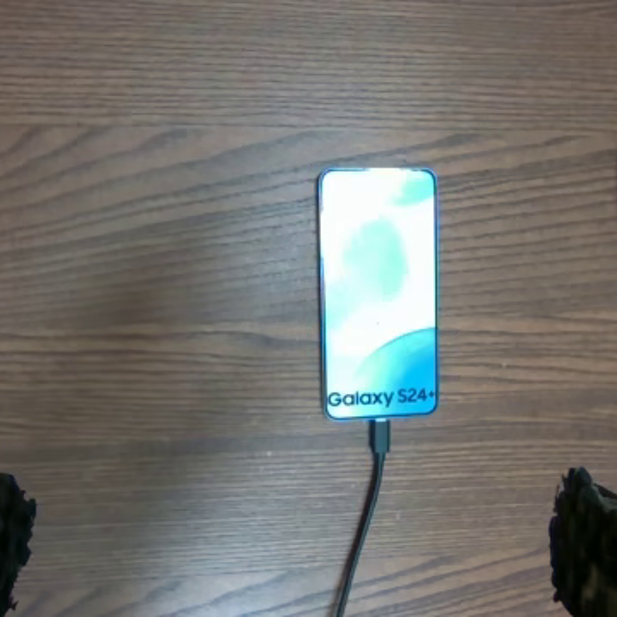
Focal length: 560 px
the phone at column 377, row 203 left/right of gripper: right
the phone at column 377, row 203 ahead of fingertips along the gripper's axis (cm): 27
